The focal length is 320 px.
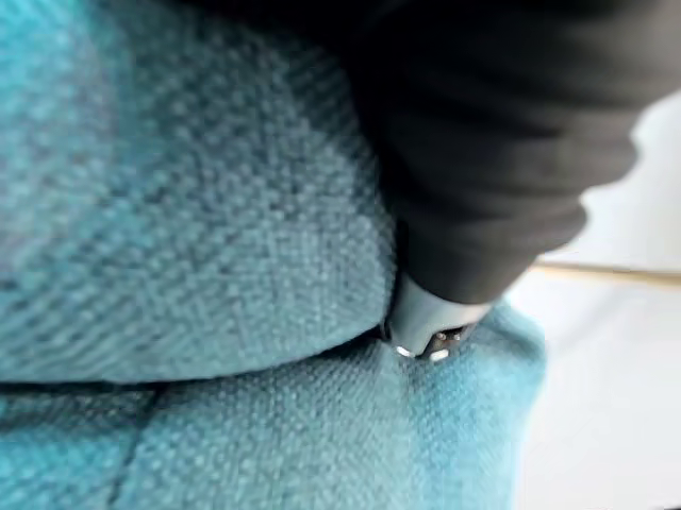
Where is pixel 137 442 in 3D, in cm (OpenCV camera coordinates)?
(-3.9, 3.3, 6.0)

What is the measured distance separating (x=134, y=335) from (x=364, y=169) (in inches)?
2.04

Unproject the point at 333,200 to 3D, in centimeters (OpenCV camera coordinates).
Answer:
(-0.3, -1.3, 6.4)

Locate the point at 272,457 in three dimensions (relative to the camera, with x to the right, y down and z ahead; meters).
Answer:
(-0.016, 0.041, 0.069)

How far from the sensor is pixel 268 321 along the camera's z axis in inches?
2.58

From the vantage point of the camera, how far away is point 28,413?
56 mm

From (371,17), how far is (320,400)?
7.5 cm

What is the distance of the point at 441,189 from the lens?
2.40 inches

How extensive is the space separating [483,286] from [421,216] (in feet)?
0.070

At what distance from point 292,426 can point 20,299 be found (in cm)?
5.3

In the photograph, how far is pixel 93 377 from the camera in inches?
2.26

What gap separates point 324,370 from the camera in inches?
2.99

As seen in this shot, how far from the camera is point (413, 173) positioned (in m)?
0.063

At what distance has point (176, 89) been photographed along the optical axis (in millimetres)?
50

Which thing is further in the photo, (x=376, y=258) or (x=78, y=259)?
(x=376, y=258)

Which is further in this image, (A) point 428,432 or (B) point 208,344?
(A) point 428,432

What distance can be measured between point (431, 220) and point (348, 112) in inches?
1.04

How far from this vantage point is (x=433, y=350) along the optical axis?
0.281 ft

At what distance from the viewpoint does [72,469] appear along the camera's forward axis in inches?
2.15

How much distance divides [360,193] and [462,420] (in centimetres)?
7.2
